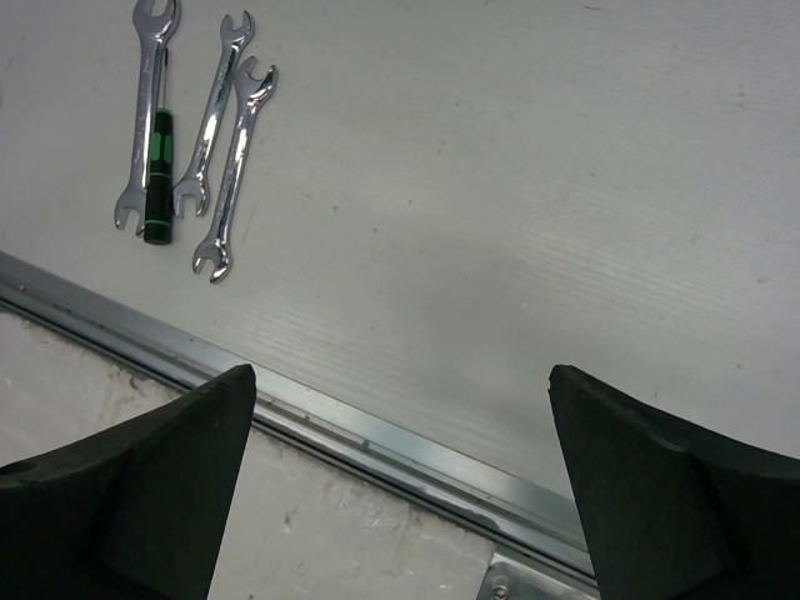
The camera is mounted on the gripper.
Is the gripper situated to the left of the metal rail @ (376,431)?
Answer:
No.
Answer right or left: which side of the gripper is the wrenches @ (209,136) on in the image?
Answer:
Left.
